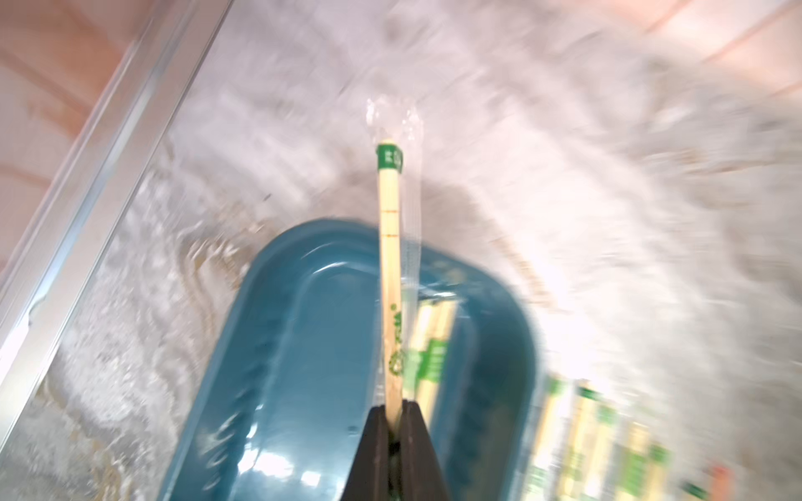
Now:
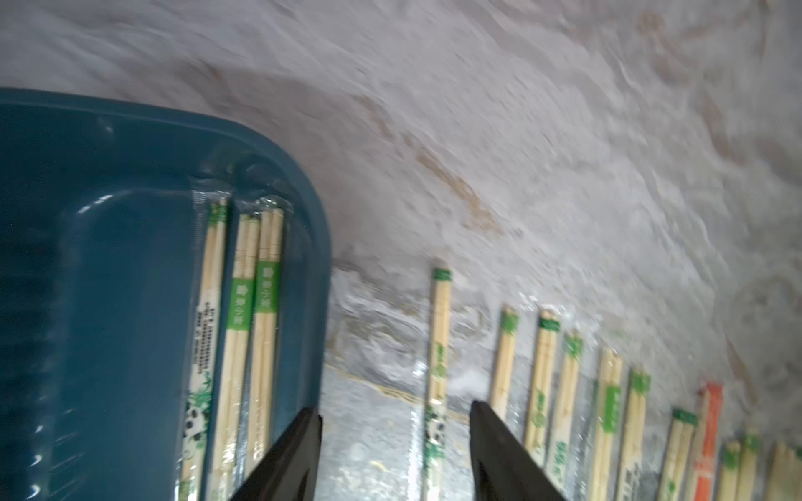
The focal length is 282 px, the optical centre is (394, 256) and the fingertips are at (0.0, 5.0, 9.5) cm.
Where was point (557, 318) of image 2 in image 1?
[593, 389]
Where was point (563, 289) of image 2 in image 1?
[601, 365]
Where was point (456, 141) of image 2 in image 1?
[526, 232]
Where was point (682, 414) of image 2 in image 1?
[693, 488]
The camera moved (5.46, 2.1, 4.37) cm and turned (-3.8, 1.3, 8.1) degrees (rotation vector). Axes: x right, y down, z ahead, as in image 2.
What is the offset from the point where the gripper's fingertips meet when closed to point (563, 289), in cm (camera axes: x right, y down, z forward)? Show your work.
Same point in image 1: (601, 365)
Lens distortion: small
Without the rotation = (601, 365) rotated by (3.8, -1.3, -8.1) degrees = (599, 314)
Parallax in x = 599 − 563 = 36 px
Pixels from centre = 599 − 394 = 205 px
Depth = (focal length × move right − pixels from centre × move ahead) / parallax = (282 × 5.46 − 205 × 4.37) / 36 = (1539.72 − 895.85) / 36 = 643.87 / 36 = 17.9 cm
Right of the camera = (x − centre x) × depth / focal length = (563 − 394) × 17.9 / 282 = 10.7 cm
Down from the camera = (y − centre y) × depth / focal length = (289 − 256) × 17.9 / 282 = 2.1 cm
From the fingertips = (right, down, depth) − fingertips = (10.7, 2.1, 17.9) − (0.0, 5.0, 9.5) = (10.7, -2.9, 8.4) cm
Between the fingers? no
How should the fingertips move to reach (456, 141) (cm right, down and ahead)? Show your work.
Same point in image 1: (526, 232)
Lens distortion: small
Without the rotation = (526, 232) rotated by (3.8, -1.3, -8.1) degrees = (514, 195)
Parallax in x = 514 − 456 = 58 px
Pixels from centre = 514 − 394 = 120 px
Depth = (focal length × move right − pixels from centre × move ahead) / parallax = (282 × 5.46 − 120 × 4.37) / 58 = (1539.72 − 524.4) / 58 = 1015.32 / 58 = 17.5 cm
Right of the camera ≈ 3.9 cm
Down from the camera ≈ -6.7 cm
From the fingertips = (right, down, depth) − fingertips = (3.9, -6.7, 17.5) − (0.0, 5.0, 9.5) = (3.9, -11.7, 8.0) cm
Between the fingers? no
